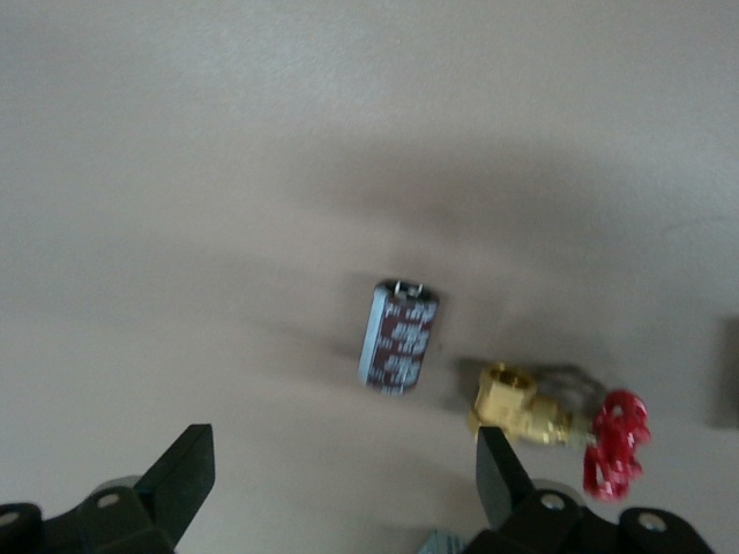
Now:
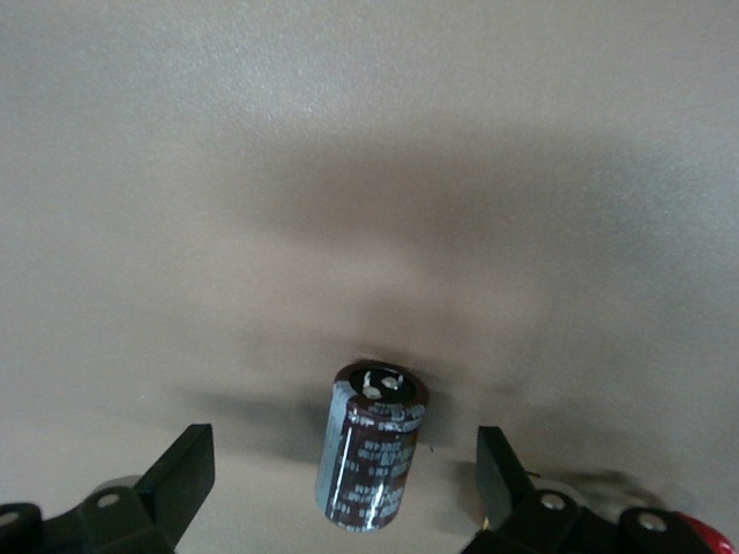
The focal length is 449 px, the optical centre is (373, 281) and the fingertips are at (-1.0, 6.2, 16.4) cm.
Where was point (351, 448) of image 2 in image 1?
[386, 330]
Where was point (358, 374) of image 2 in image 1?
[391, 282]
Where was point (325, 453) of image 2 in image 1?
[367, 338]
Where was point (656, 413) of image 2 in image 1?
[600, 323]
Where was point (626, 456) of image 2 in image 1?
[579, 352]
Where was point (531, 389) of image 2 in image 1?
[511, 302]
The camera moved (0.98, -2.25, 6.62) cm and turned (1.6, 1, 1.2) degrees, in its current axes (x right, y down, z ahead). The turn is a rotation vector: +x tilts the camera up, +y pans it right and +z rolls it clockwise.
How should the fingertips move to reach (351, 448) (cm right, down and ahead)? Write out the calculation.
In image 1: (386, 330)
Lens distortion: small
Corrected for the turn = (386, 330) rotated by (-1.6, -1, -1.2) degrees = (379, 343)
Disparity in y = 343 − 448 = -105 px
Pixels from centre = 343 − 281 = 62 px
Depth = (focal length × move down − pixels from centre × move ahead) ÷ disparity = (449 × (-2.25) − 62 × 6.62) ÷ (-105) = (-1010.25 − 410.44) ÷ (-105) = -1420.69 ÷ (-105) = 13.5 cm
Right of the camera = (x − centre x) × depth ÷ focal length = (351 − 373) × 13.5 ÷ 449 = -0.7 cm
Down from the camera = (y − centre y) × depth ÷ focal length = (448 − 281) × 13.5 ÷ 449 = 5.0 cm
From the fingertips = (right, down, depth) − fingertips = (-0.7, 5.0, 13.5) − (-1.0, 6.2, 16.4) = (0.3, -1.2, -2.9) cm
Between the fingers? maybe
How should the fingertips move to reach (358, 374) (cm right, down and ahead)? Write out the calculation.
In image 1: (391, 282)
Lens distortion: small
Corrected for the turn = (391, 282) rotated by (-1.6, -1, -1.2) degrees = (383, 294)
Disparity in y = 294 − 374 = -80 px
Pixels from centre = 294 − 281 = 13 px
Depth = (focal length × move down − pixels from centre × move ahead) ÷ disparity = (449 × (-2.25) − 13 × 6.62) ÷ (-80) = (-1010.25 − 86.06) ÷ (-80) = -1096.31 ÷ (-80) = 13.7 cm
Right of the camera = (x − centre x) × depth ÷ focal length = (358 − 373) × 13.7 ÷ 449 = -0.5 cm
Down from the camera = (y − centre y) × depth ÷ focal length = (374 − 281) × 13.7 ÷ 449 = 2.8 cm
From the fingertips = (right, down, depth) − fingertips = (-0.5, 2.8, 13.7) − (-1.0, 6.2, 16.4) = (0.5, -3.4, -2.7) cm
Between the fingers? no
